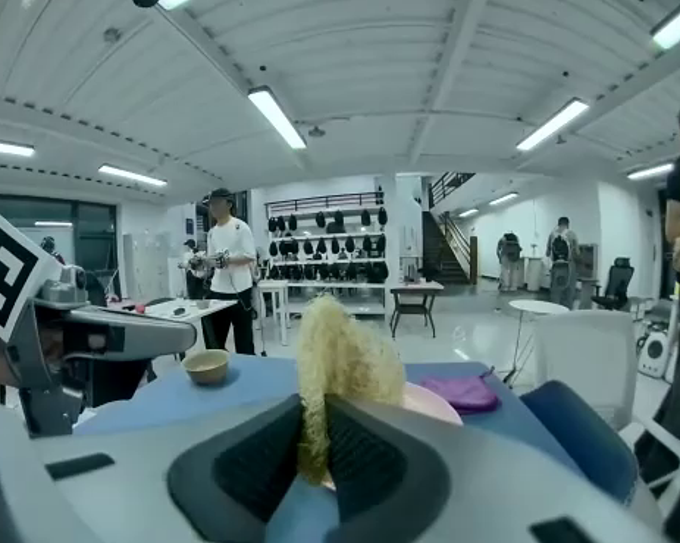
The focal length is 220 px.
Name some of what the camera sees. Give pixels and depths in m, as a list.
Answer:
- sponge (337, 351): 0.112 m
- plate (433, 402): 0.311 m

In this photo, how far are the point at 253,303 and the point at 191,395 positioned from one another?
1443 millimetres

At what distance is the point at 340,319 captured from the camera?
0.395ft

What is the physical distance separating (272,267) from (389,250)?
1990 millimetres

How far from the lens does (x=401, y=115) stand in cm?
232.7

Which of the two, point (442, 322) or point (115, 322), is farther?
point (442, 322)

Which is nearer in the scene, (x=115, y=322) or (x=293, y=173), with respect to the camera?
(x=115, y=322)

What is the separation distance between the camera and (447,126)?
104.70 inches

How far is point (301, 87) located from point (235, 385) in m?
2.68

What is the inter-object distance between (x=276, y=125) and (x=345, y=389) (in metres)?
2.62

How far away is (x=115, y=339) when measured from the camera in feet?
0.33

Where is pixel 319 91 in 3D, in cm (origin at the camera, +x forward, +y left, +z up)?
(204.1, 17.7, 195.4)

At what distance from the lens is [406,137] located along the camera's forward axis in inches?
120.30

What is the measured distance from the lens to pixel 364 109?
2.40 meters

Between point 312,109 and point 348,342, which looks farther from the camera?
point 312,109

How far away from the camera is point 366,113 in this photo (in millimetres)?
2375

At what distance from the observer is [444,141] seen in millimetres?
3070

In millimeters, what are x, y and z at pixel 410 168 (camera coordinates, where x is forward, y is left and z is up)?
(3646, -1240, 1797)
